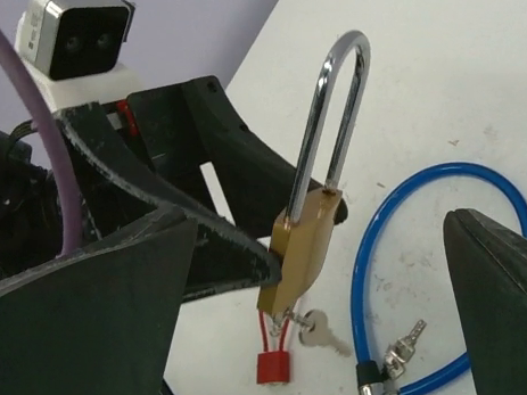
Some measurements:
1. would 0.06 metres of forward travel leave the gripper short of the brass padlock
Return JSON.
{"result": false}
2. would 0.05 metres of forward travel leave the gripper short of the thin silver key
Return JSON.
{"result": true}
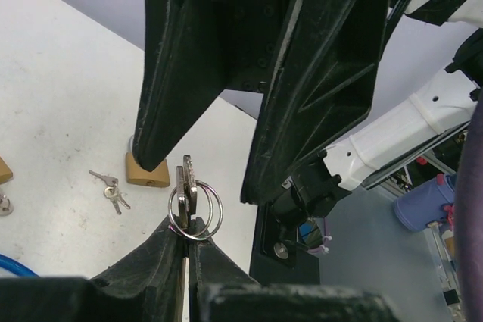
3. would 0.39 metres of forward travel leave the gripper short of the key @ (110, 181)
Return JSON.
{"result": false}
